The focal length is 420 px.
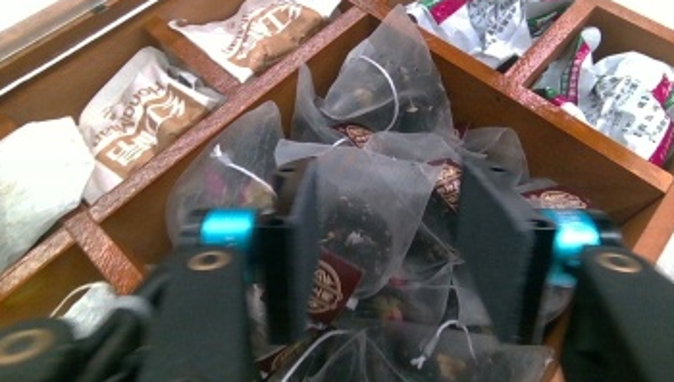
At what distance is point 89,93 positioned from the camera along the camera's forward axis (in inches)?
6.36

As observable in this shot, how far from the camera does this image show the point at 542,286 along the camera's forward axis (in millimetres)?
79

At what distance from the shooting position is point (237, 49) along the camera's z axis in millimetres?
160

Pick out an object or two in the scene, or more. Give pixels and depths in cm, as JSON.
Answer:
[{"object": "plain white tea bag", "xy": [12, 188], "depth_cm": 13.0}]

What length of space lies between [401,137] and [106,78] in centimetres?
11.7

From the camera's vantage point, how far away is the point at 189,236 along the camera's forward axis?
0.084 m

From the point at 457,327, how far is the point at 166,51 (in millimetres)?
143

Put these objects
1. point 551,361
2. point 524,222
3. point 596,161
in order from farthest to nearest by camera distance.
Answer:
point 596,161 > point 551,361 > point 524,222

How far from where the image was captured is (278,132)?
0.141 m

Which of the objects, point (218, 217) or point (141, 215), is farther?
point (141, 215)

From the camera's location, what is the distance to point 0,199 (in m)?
0.130

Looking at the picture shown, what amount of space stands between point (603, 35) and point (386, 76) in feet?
0.307

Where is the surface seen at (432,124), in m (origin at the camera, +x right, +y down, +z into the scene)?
(0.035, -0.024, 0.150)

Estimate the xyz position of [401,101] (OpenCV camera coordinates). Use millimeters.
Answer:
(22, -31, 143)

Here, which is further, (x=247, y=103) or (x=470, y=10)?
(x=470, y=10)

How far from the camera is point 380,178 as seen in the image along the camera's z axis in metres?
0.126

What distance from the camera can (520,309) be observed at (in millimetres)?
81

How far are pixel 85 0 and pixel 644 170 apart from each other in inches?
7.53
